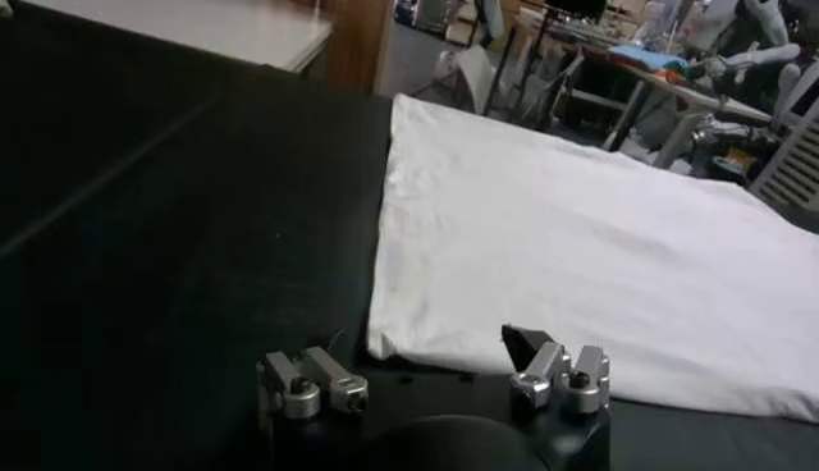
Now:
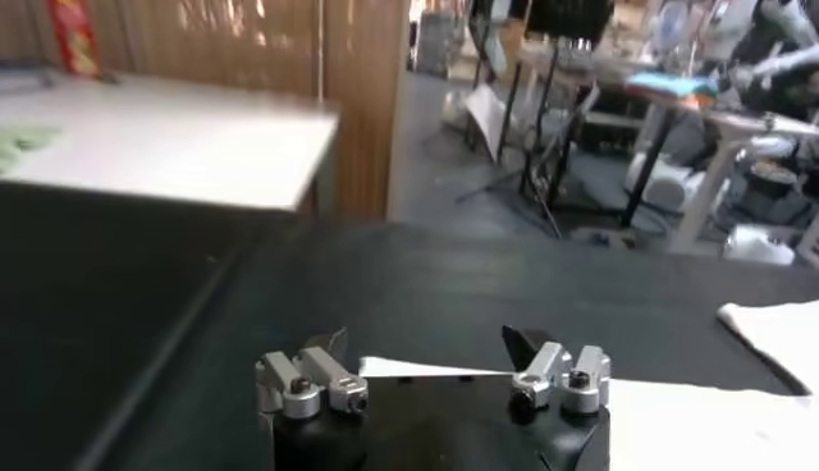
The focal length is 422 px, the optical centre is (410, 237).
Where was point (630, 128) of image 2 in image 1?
[611, 109]
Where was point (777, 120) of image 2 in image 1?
[731, 100]
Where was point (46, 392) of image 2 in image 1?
[94, 123]
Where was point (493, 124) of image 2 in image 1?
[481, 84]
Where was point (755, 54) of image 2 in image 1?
[734, 49]
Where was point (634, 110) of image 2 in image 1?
[618, 94]
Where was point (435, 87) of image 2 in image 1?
[432, 45]
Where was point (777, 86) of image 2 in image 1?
[749, 80]
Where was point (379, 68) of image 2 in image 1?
out of view
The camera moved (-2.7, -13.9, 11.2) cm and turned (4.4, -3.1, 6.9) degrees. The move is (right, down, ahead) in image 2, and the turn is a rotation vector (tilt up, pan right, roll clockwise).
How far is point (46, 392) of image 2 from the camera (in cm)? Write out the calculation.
In image 1: (94, 123)
Lens distortion: small
Corrected for the turn = (94, 123) rotated by (-4.4, 3.1, -6.9) degrees = (123, 196)
Shift in y = 196 − 392 = -196 px
Pixels from centre = 196 − 237 = -41 px
Depth = (focal length × move down − pixels from centre × move ahead) ÷ shift = (422 × (-13.9) − (-41) × 11.2) ÷ (-196) = (-5865.8 − (-459.2)) ÷ (-196) = -5406.6 ÷ (-196) = 27.6 cm
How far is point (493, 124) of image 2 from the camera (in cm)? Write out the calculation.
In image 1: (481, 84)
Lens distortion: small
Corrected for the turn = (481, 84) rotated by (-4.4, 3.1, -6.9) degrees = (486, 110)
Shift in y = 110 − 124 = -14 px
Pixels from centre = 110 − 237 = -127 px
Depth = (focal length × move down − pixels from centre × move ahead) ÷ shift = (422 × (-13.9) − (-127) × 11.2) ÷ (-14) = (-5865.8 − (-1422.4)) ÷ (-14) = -4443.4 ÷ (-14) = 317.4 cm
